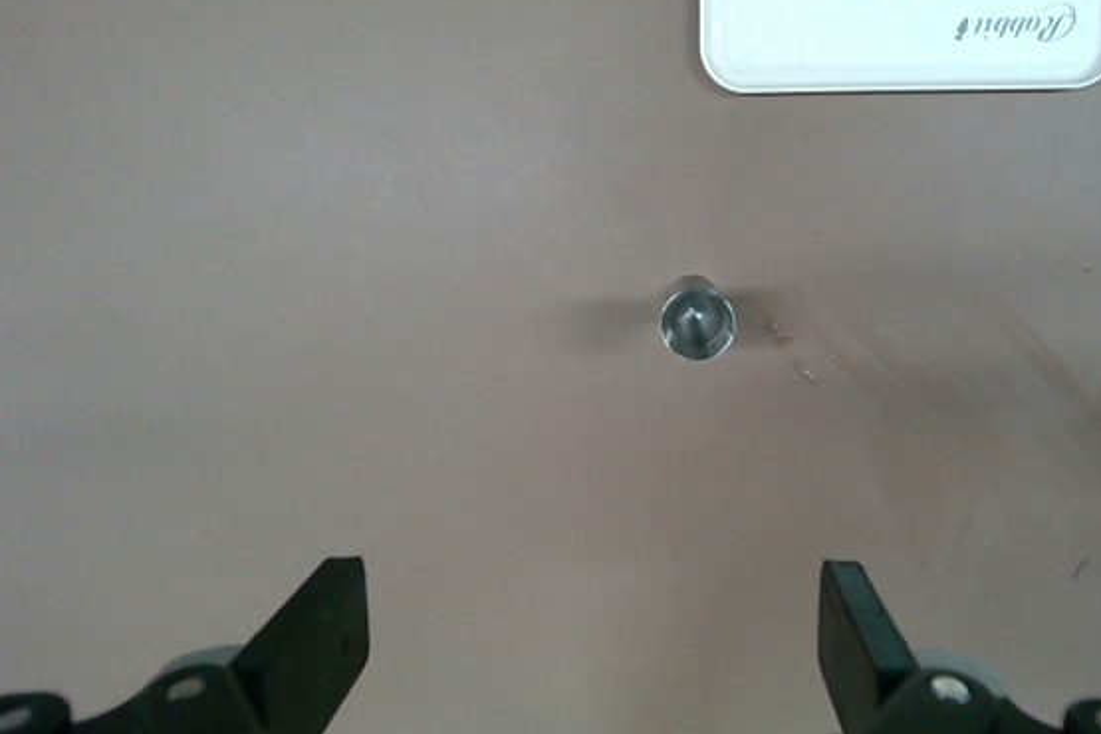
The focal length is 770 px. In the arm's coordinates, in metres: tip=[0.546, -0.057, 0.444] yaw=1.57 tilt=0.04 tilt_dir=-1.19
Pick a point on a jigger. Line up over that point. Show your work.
Jigger: pixel (695, 322)
Where the gripper would land: (652, 335)
Gap right in the picture: about 0.032 m
Gap up in the picture: about 0.015 m
Picture right, in the arm's axes = (cos(yaw), sin(yaw)) = (cos(1.57), sin(1.57)) = (0.001, 1.000)
Picture up, in the arm's axes = (-sin(yaw), cos(yaw)) = (-1.000, 0.001)
Move = gap right * picture right + gap up * picture up = 0.032 * (0.001, 1.000) + 0.015 * (-1.000, 0.001) = (-0.015, 0.032) m
Target = tip + move = (0.546, -0.057) + (-0.015, 0.032) = (0.531, -0.025) m
Distance to move = sqrt((-0.015)^2 + 0.032^2) = 0.035 m
Lined up before moving (within 0.02 m)? 0.035 >= 0.02, so no
